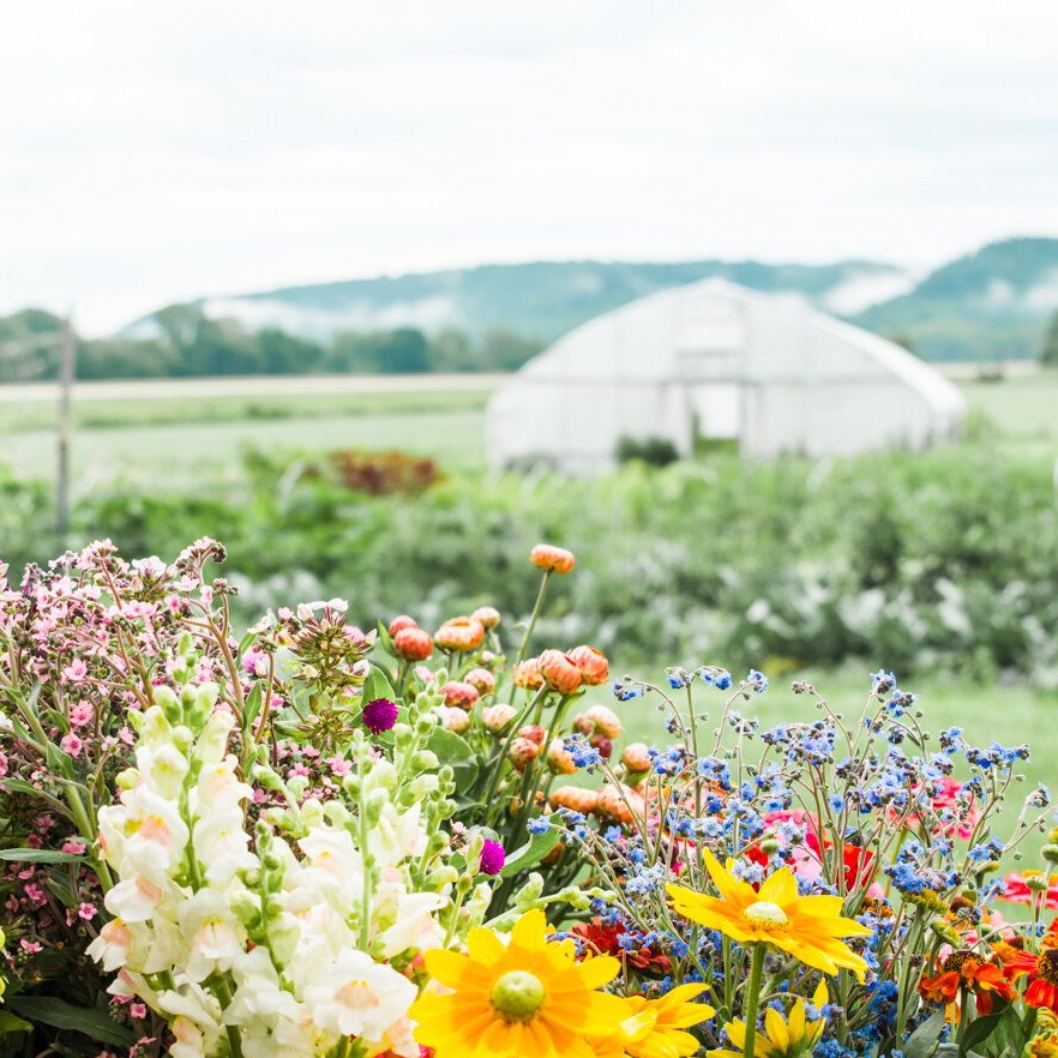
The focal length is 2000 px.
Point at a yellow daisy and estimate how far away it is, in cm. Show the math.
Location: (518, 1004)
Edge pixels: (414, 1002), (625, 1005)
Span in pixels = √((625 − 414)² + (1005 − 1002)²) = 211 px
Real span ≈ 9.7 cm
Distance = focal length × real span ÷ span in pixels = 2000 × 9.7 ÷ 211 = 91.9 cm
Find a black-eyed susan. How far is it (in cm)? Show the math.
Location: (774, 918)
Edge pixels: (672, 885), (867, 966)
Span in pixels = √((867 − 672)² + (966 − 885)²) = 211 px
Real span ≈ 9.8 cm
Distance = focal length × real span ÷ span in pixels = 2000 × 9.8 ÷ 211 = 92.9 cm
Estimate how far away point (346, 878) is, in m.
0.92
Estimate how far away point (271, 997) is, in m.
0.91
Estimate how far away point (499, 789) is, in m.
1.00
